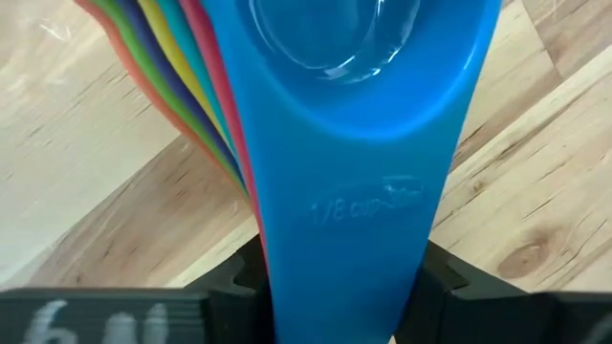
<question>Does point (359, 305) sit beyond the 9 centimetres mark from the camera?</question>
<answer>no</answer>
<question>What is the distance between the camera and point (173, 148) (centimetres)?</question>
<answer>12</answer>
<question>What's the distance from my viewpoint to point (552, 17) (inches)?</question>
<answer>5</answer>
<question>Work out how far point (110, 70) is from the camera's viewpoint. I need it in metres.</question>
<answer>0.11</answer>
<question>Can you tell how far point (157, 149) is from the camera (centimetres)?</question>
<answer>12</answer>
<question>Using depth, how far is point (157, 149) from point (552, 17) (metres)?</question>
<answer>0.18</answer>
